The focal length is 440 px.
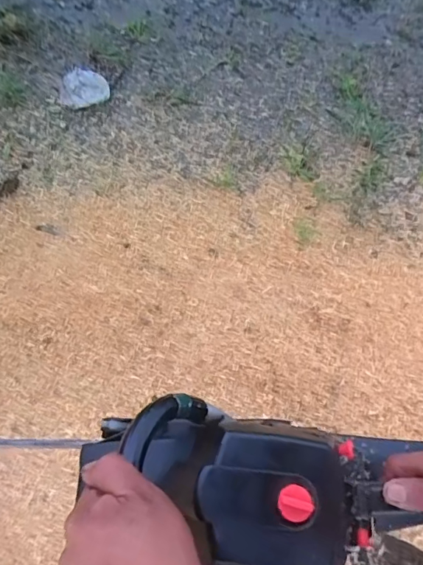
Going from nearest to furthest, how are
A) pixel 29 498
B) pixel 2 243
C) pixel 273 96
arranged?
1. pixel 29 498
2. pixel 2 243
3. pixel 273 96

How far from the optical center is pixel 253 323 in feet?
3.168

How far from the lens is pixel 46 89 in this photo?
1.219 meters

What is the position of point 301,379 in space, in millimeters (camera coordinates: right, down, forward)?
(184, 199, 910)

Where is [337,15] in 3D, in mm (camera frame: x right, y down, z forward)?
(451, -956, 1591)

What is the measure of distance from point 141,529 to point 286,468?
13.2cm

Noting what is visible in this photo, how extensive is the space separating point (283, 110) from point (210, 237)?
50.3 cm

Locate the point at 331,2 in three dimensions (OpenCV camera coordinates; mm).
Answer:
(437, -1020, 1618)

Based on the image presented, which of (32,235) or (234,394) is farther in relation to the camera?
(32,235)

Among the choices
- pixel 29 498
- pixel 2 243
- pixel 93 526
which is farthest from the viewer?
pixel 2 243

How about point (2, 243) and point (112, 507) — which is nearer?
point (112, 507)

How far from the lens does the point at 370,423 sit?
0.924 metres

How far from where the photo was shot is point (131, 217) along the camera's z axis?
106.2 cm

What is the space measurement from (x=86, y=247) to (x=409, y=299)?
31.58 inches

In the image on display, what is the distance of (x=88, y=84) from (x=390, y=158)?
2.912ft

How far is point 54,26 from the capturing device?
133.1cm

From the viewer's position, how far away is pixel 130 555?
26.5 cm

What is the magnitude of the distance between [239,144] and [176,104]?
219 millimetres

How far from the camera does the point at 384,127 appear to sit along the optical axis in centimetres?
134.3

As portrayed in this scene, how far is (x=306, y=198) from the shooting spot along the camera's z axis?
1158mm

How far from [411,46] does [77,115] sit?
126.7cm

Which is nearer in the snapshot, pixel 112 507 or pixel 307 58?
pixel 112 507

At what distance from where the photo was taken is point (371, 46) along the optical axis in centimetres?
157.3
